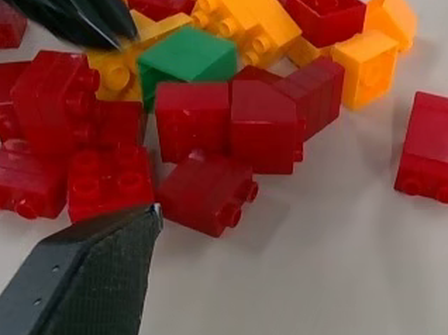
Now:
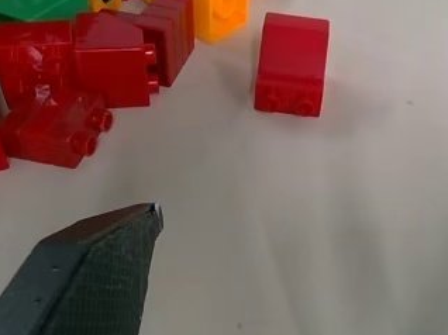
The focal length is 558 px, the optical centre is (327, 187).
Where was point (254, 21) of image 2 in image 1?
[398, 89]
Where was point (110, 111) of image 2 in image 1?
[256, 181]
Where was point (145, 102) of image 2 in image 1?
[289, 170]
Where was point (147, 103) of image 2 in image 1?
[290, 171]
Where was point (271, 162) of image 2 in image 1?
[408, 250]
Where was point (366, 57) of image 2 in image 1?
out of view
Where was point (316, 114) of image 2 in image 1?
out of view
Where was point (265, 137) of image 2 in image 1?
[403, 220]
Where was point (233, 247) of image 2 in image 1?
out of view
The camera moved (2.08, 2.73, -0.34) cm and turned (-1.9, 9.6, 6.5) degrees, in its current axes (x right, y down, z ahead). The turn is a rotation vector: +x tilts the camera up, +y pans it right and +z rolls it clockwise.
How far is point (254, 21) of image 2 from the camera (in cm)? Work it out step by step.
Same point in image 1: (398, 89)
Lens distortion: small
Without the rotation = (398, 89) rotated by (1.9, -9.6, -6.5) degrees = (292, 68)
Disparity in y = 68 - 21 = 47 px
Pixels from centre = 68 - 187 = -119 px
Depth = (focal length * move down - pixels from centre * move ahead) / disparity = (558 * 2.73 - (-119) * (-0.34)) / 47 = (1523.34 - 40.46) / 47 = 1482.88 / 47 = 31.6 cm
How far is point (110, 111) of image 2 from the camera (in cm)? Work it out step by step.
Same point in image 1: (256, 181)
Lens distortion: small
Without the rotation = (256, 181) rotated by (1.9, -9.6, -6.5) degrees = (157, 176)
Disparity in y = 176 - 111 = 65 px
Pixels from centre = 176 - 187 = -11 px
Depth = (focal length * move down - pixels from centre * move ahead) / disparity = (558 * 2.73 - (-11) * (-0.34)) / 65 = (1523.34 - 3.74) / 65 = 1519.6 / 65 = 23.4 cm
